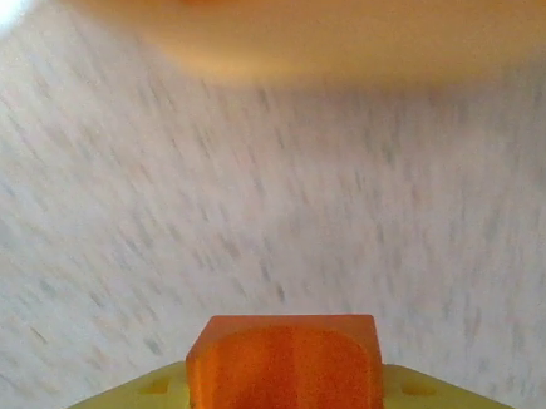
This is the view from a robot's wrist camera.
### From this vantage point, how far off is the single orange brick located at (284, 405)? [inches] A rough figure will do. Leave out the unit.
3

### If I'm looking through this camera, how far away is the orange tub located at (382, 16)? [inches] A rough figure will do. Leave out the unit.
6

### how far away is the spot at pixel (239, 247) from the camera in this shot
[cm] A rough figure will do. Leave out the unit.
16

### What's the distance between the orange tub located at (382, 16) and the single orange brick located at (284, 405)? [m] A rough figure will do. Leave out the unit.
0.13

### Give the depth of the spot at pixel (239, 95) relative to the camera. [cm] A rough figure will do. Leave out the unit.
16

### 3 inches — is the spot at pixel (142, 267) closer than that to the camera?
no

